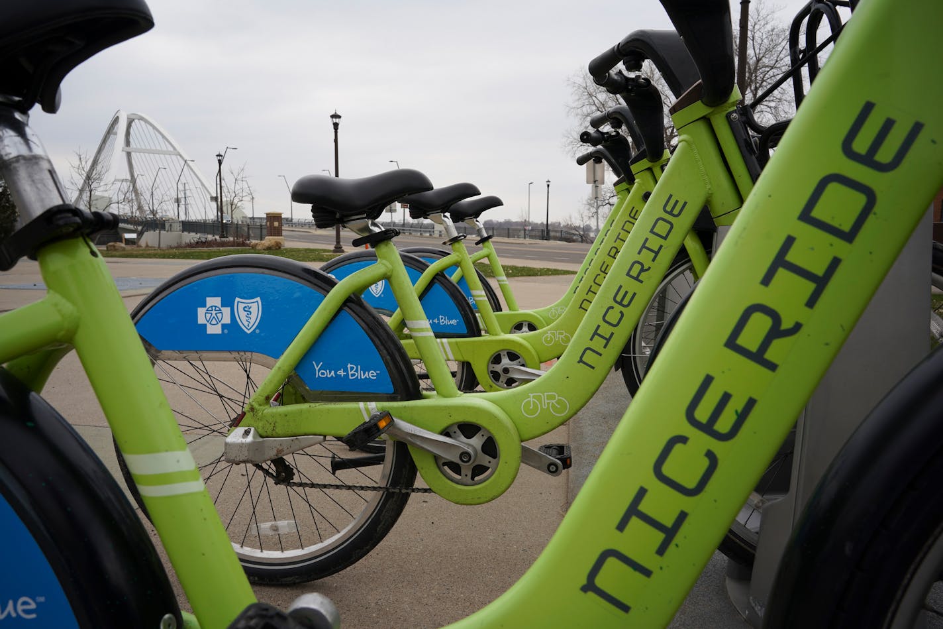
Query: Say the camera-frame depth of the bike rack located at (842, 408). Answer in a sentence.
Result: The depth of the bike rack located at (842, 408) is 1.101 meters.
